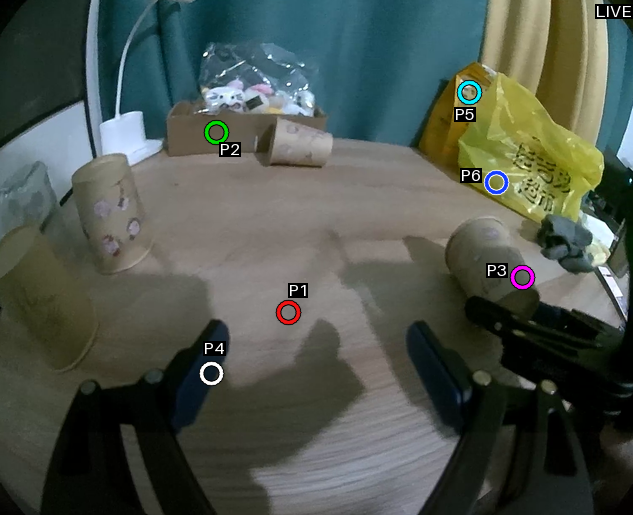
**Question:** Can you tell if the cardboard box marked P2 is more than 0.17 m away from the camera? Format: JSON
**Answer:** {"value": true}

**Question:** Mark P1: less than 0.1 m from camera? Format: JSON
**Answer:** {"value": false}

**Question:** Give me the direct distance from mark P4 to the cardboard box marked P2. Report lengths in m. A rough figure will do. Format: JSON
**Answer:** {"value_m": 0.36}

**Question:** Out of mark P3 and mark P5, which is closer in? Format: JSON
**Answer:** {"value": "mark P3"}

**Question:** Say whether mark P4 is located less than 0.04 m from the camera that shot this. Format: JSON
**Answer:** {"value": false}

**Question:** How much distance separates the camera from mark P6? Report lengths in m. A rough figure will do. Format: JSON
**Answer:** {"value_m": 0.39}

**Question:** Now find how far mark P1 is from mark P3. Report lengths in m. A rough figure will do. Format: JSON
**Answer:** {"value_m": 0.17}

